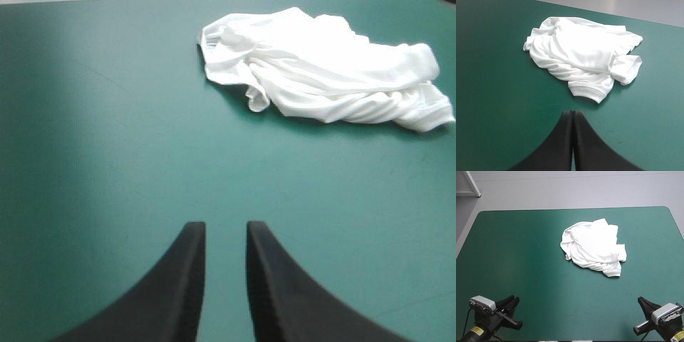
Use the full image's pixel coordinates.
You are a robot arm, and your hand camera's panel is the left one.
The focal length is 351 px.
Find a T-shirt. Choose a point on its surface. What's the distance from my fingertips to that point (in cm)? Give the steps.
Where the fingertips would meet: pixel (229, 245), depth ≈ 12.0 cm
T-shirt: pixel (320, 64), depth ≈ 48.5 cm
Ahead = object depth - fingertip depth = 48.5 - 12.0 = 36.5 cm
Right of the fingertips ≈ 13.0 cm
Down from the fingertips ≈ -15.4 cm
Total distance = √(ahead² + right² + down²) = √(36.5² + 13.0² + (-15.4)²) = 41.7 cm
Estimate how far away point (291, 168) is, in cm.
38.2
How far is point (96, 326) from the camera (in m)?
0.062
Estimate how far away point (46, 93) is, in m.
0.425
